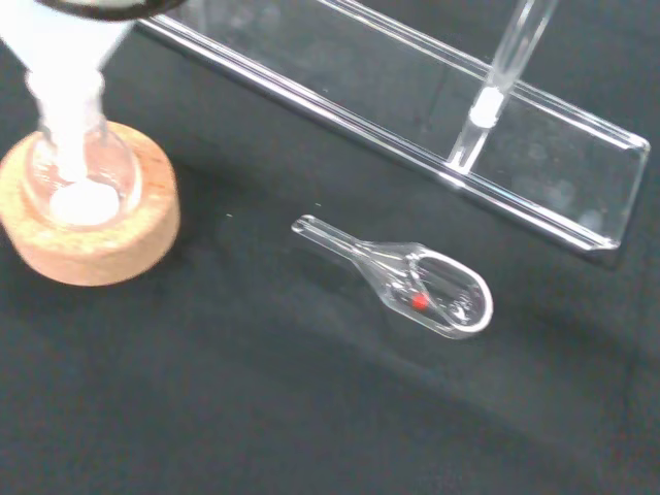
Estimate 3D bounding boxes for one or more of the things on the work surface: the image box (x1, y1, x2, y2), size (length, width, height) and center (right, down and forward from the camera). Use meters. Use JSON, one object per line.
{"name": "clear glass flask", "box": [24, 70, 142, 229], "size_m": [0.048, 0.031, 0.097], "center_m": [-0.109, -0.034, 0.276]}
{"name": "clear glass flask", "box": [292, 214, 493, 339], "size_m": [0.108, 0.028, 0.027], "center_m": [0.030, 0.010, 0.316]}

